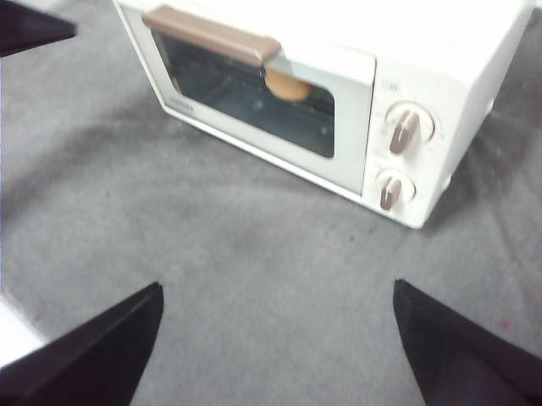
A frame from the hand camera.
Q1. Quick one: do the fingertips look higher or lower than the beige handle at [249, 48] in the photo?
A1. Lower.

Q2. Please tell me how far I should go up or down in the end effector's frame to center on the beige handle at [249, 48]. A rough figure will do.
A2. Up by 8 cm.

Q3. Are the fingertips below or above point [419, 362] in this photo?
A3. Above.

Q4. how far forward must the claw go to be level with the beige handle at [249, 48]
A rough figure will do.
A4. 22 cm.

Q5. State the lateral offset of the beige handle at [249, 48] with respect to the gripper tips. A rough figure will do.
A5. Left by 2 cm.

